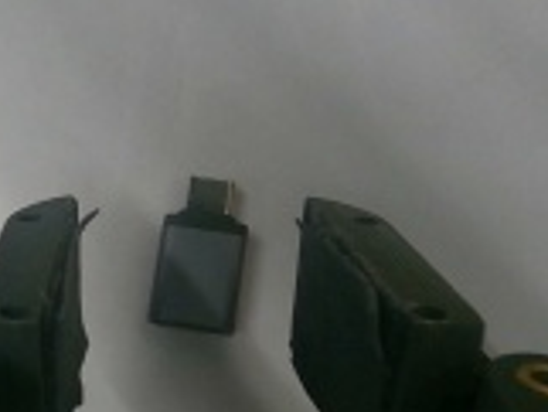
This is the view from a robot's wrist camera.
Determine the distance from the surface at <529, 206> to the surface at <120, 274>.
Approximately 7.3 cm.
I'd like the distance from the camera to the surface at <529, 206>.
Approximately 14.1 cm.
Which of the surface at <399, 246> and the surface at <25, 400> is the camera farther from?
The surface at <399, 246>.
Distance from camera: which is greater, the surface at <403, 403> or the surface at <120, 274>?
The surface at <120, 274>.
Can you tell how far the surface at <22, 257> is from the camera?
Approximately 8.3 cm.
